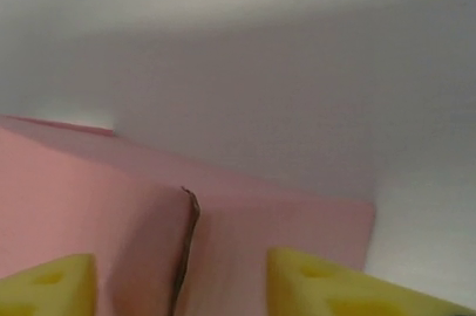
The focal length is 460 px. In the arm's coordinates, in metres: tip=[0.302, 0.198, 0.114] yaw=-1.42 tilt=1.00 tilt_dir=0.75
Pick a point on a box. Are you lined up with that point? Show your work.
Box: at (53, 177)
Where the gripper would land if it went straight down: (176, 268)
Gap right in the image ~ -0.045 m
Gap up in the image ~ 0.023 m
Image right, in the arm's axes = (cos(yaw), sin(yaw)) = (cos(-1.42), sin(-1.42)) = (0.150, -0.989)
Image up, in the arm's axes = (-sin(yaw), cos(yaw)) = (0.989, 0.150)
Move = gap right * image right + gap up * image up = -0.045 * (0.150, -0.989) + 0.023 * (0.989, 0.150) = (0.016, 0.048) m
Target = tip + move = (0.302, 0.198) + (0.016, 0.048) = (0.318, 0.246) m
Length of the move = sqrt(0.016**2 + 0.048**2) = 0.051 m
Lined up (within 0.02 m)? 0.051 >= 0.02, so no
